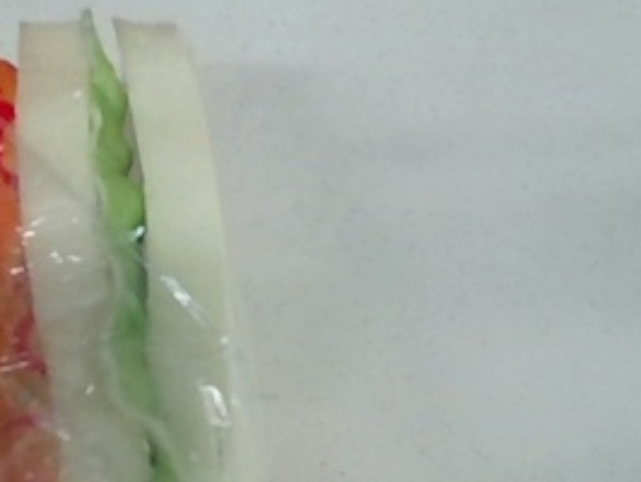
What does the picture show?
A clear-wrapped item with pale, green and orange-red parts lies at the left on a plain light grey surface.
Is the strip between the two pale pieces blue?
No, it's green.
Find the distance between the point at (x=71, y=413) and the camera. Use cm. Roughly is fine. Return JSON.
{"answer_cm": 11}
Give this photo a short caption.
Plastic-wrapped item on a pale surface
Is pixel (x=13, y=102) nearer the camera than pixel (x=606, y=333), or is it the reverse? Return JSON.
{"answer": "pixel (x=13, y=102)"}
